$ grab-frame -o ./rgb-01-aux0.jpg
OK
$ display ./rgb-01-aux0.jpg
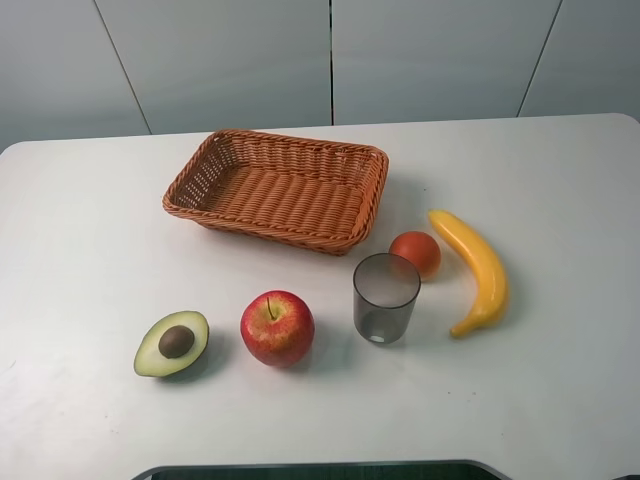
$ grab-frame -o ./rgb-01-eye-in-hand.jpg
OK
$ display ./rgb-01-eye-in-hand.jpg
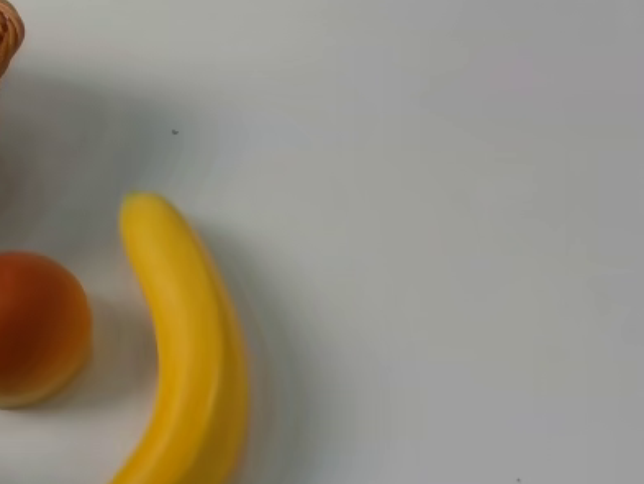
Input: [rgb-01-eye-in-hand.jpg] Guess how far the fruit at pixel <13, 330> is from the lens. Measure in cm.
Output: Maybe 40.2 cm.
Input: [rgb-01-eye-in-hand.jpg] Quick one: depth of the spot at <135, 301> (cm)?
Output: I'd estimate 46.6 cm.
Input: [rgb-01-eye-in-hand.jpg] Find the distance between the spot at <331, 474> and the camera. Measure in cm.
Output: That's 40.3 cm.
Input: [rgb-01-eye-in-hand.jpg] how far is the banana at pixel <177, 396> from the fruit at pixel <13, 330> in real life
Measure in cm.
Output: approx 7.5 cm
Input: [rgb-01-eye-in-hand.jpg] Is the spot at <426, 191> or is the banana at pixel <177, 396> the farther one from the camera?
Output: It would be the spot at <426, 191>.
